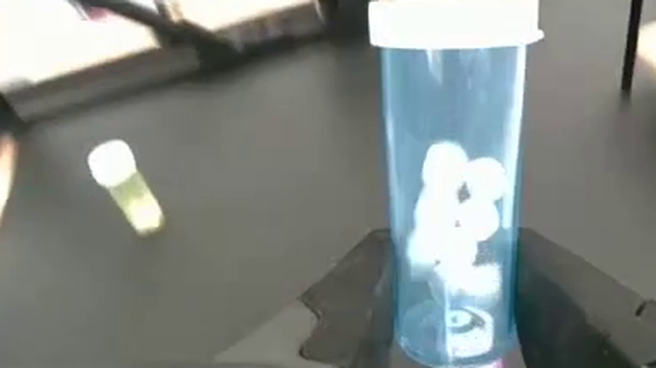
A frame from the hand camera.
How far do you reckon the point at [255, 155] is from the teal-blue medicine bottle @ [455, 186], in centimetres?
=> 37.8
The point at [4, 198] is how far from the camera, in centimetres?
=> 49.3
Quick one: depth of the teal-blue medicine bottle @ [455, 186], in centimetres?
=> 8.8
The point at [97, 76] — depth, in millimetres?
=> 574
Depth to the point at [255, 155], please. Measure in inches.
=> 18.0
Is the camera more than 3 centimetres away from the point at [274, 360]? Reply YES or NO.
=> YES
